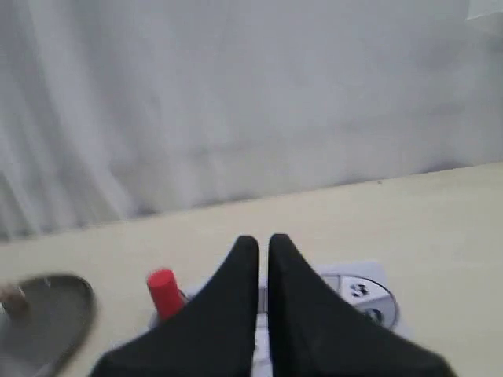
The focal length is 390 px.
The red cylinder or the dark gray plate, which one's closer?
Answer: the red cylinder
